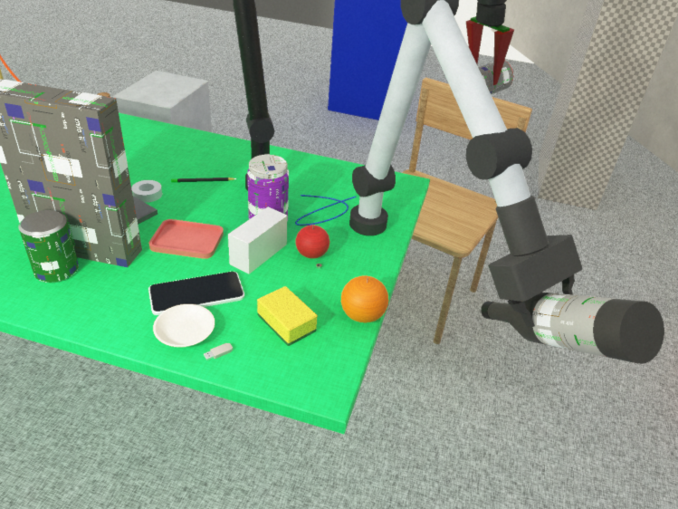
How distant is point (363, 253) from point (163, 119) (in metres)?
1.970

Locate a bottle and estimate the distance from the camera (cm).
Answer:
(587, 324), 72.1 cm

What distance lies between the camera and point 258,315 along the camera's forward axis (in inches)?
38.76

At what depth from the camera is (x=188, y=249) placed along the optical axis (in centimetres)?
111.2

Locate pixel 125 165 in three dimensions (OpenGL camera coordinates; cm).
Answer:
(-36.6, 15.3, -98.3)

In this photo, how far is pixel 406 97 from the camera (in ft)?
3.216

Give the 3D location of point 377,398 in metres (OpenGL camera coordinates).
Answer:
(0.137, -0.506, -2.007)

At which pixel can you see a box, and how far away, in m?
(67,164), 0.945 m

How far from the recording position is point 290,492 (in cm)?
171.4

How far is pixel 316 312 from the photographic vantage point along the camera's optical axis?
1.005 metres

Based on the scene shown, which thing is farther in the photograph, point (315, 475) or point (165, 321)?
point (315, 475)

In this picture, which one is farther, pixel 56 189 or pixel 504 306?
pixel 56 189

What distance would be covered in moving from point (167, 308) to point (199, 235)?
0.713ft

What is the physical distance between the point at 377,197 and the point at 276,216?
211 millimetres

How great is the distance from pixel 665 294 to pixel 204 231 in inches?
89.43

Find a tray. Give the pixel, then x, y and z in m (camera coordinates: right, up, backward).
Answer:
(186,238), at (-0.302, 0.031, -1.139)

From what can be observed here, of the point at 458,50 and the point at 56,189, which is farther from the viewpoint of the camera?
the point at 56,189

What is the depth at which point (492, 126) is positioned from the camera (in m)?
0.780

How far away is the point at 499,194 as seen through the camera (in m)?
0.789

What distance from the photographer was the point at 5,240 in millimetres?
1098
